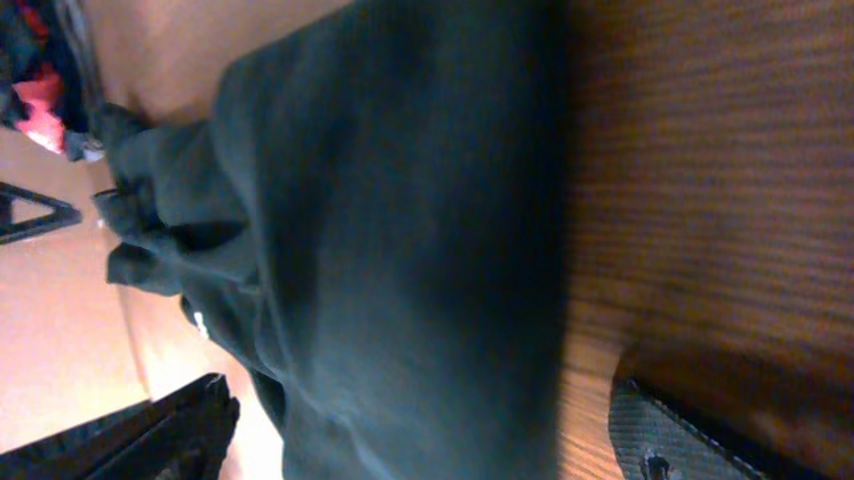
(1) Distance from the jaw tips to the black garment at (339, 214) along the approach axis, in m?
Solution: 0.043
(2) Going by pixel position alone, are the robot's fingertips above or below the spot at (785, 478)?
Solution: above
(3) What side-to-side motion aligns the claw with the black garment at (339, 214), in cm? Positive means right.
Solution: -2.4
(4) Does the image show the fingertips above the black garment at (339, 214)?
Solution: no
